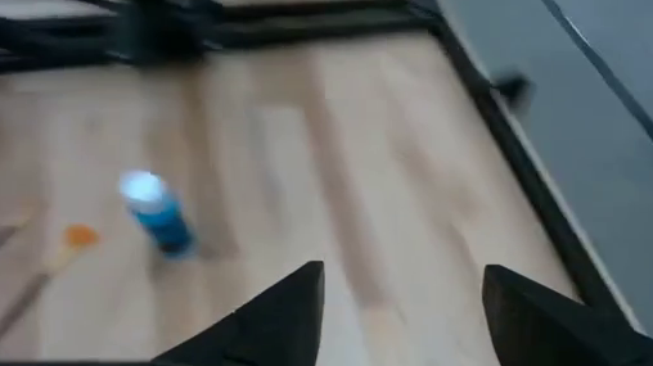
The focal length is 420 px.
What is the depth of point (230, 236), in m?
0.409
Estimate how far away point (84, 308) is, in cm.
35.8
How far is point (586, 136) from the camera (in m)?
1.862
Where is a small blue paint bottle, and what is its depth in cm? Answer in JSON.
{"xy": [151, 199], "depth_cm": 31.1}
